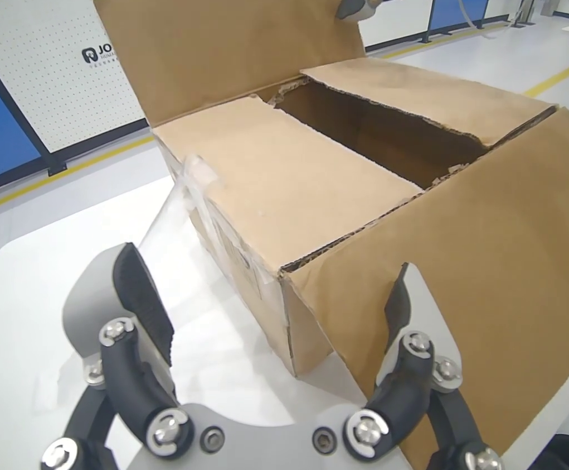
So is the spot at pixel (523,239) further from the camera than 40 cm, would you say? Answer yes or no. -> No
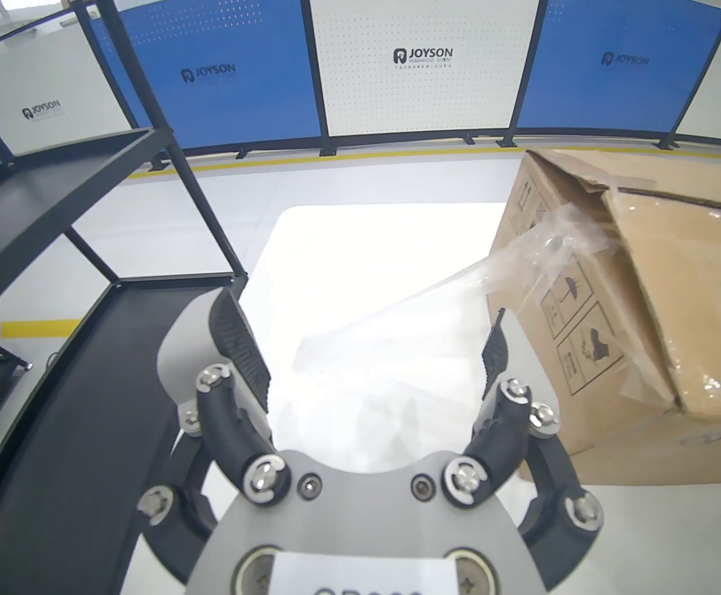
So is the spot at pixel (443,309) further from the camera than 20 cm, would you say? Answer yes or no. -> Yes
